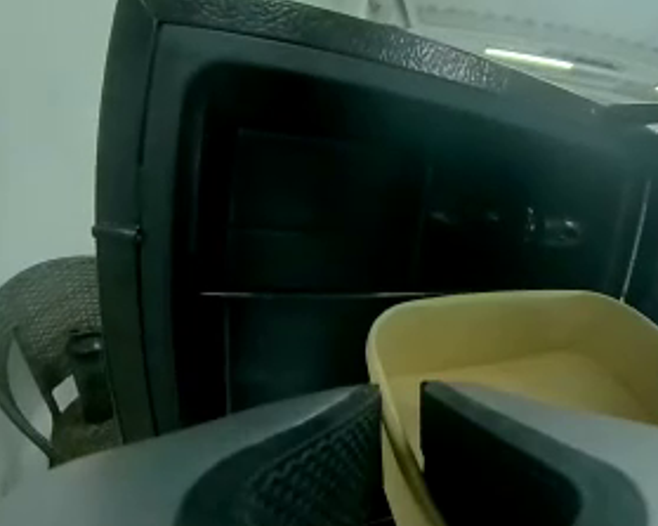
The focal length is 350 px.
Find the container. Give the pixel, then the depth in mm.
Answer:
(576,376), 149 mm

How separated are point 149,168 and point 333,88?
9.2 cm

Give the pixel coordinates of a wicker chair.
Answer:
(45, 352)

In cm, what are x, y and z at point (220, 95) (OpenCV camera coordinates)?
(-5.4, -7.9, 15.9)

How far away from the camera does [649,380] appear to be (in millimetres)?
131

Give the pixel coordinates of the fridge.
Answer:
(319,211)

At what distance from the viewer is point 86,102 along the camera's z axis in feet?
2.401

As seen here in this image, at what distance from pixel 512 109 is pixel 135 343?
23.9 centimetres

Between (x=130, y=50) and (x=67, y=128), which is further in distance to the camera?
(x=67, y=128)

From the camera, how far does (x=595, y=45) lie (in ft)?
9.538

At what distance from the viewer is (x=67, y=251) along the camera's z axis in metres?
0.795

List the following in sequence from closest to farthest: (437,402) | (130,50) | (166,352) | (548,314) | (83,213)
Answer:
(437,402)
(130,50)
(548,314)
(166,352)
(83,213)

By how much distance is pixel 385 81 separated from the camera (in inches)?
6.18

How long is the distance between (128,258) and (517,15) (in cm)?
446.2

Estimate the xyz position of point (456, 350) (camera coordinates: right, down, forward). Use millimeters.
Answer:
(56, 41, 153)

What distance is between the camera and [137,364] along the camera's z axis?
0.571 ft

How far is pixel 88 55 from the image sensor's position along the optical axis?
688 mm

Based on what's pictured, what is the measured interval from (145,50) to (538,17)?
4.433m

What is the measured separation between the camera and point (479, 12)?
3191 millimetres
